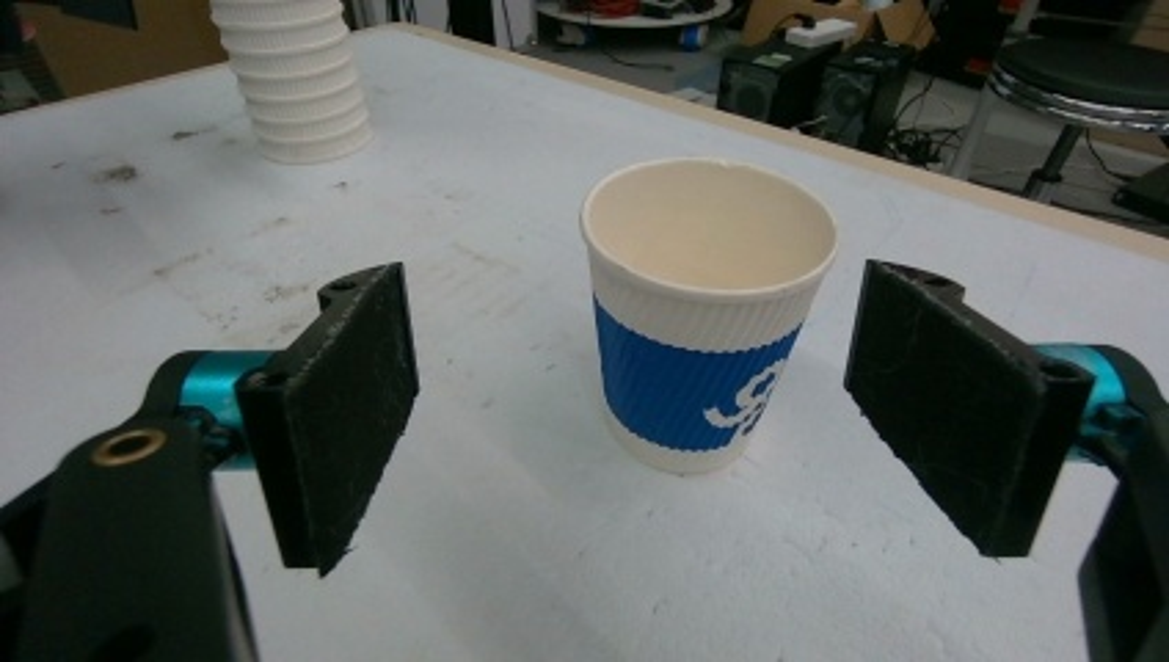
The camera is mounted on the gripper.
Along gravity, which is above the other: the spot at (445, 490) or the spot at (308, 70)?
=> spot at (308, 70)
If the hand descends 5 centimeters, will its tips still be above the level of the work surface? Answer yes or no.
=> yes
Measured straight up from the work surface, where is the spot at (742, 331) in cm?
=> 7.3
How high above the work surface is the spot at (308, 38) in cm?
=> 7.9
